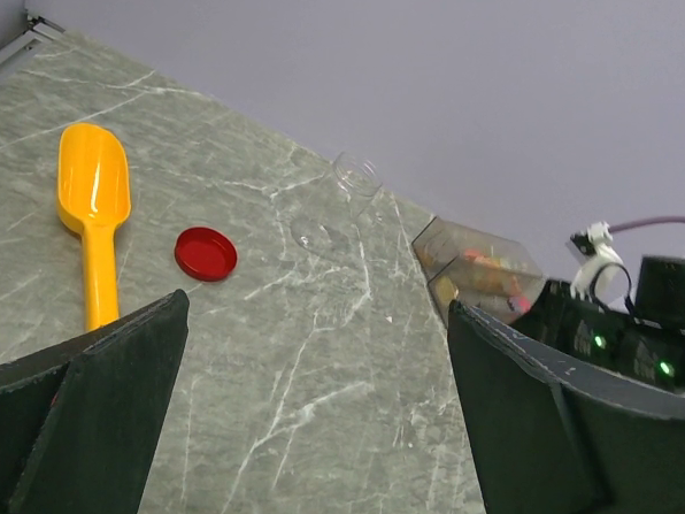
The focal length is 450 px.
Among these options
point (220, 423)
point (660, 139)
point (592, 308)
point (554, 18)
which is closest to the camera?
point (220, 423)

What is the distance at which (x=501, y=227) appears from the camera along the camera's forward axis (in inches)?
33.78

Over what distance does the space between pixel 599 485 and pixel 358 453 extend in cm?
39.5

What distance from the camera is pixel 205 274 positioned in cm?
44.8

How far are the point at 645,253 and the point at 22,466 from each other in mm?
1069

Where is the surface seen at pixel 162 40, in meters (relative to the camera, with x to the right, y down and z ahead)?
(-0.250, -0.301, 0.614)

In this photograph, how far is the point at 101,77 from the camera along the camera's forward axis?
22.16 inches

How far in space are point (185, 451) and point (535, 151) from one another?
0.673m

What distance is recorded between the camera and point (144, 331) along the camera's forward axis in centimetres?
11.5

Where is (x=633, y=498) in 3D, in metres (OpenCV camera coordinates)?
(0.040, 0.033, 0.062)

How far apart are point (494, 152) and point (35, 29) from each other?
68.9cm

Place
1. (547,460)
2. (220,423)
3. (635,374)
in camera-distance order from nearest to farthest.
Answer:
1. (547,460)
2. (220,423)
3. (635,374)

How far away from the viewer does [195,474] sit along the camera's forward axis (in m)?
0.341

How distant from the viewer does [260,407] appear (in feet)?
1.325

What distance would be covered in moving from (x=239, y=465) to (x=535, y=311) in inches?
13.75

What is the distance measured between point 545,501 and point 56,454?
8.9cm

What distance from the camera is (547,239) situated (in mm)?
881

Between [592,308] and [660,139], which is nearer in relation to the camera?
[592,308]

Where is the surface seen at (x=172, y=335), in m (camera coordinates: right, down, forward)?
(-0.052, 0.024, 0.137)

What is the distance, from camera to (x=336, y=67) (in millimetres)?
643

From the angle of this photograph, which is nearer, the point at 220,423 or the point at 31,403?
the point at 31,403

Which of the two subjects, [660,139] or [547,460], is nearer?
[547,460]

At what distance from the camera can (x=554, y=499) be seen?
7.9 centimetres
